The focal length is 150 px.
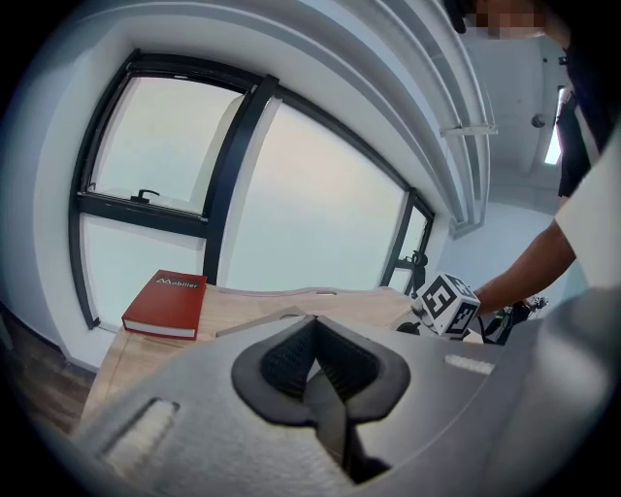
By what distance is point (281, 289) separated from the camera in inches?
39.54

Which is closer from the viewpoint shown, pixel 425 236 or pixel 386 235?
pixel 386 235

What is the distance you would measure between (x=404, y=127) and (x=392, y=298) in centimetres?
117.3

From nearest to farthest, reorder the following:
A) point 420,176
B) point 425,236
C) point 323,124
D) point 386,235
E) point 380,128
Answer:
point 380,128
point 323,124
point 420,176
point 386,235
point 425,236

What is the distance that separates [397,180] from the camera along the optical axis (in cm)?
127.3

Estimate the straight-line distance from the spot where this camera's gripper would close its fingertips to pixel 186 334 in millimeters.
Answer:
321

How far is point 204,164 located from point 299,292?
79.5 cm

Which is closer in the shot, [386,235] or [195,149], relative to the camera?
[195,149]

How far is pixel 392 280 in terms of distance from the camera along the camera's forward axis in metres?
1.68

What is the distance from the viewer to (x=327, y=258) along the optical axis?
113.1cm

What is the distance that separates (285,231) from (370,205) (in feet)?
2.60

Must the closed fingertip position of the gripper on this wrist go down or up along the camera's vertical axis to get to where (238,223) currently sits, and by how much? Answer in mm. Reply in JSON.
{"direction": "up", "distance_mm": 177}

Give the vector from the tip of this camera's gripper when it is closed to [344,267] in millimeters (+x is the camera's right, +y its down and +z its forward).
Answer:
(279, 136, 1143)

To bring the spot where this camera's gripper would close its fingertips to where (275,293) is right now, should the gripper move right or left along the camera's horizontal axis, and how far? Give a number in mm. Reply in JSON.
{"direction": "left", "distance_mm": 158}

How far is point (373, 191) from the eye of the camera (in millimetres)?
1202

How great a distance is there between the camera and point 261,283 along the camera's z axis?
920 millimetres

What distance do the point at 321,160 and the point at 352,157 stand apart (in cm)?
29.5

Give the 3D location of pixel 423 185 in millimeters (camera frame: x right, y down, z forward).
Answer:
(1148, -619, 1234)

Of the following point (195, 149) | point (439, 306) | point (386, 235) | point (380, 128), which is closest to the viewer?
point (439, 306)

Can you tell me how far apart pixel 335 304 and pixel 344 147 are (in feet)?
3.50

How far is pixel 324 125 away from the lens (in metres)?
0.83

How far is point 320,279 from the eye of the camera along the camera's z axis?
3.786ft

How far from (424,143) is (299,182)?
1.13 meters

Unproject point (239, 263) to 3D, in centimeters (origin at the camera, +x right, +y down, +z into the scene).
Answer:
(-43.7, 10.6, 82.1)

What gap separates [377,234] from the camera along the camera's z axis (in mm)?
1374

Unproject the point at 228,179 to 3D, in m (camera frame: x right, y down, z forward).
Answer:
(-0.390, -0.312, 0.596)

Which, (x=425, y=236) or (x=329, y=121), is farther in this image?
(x=425, y=236)
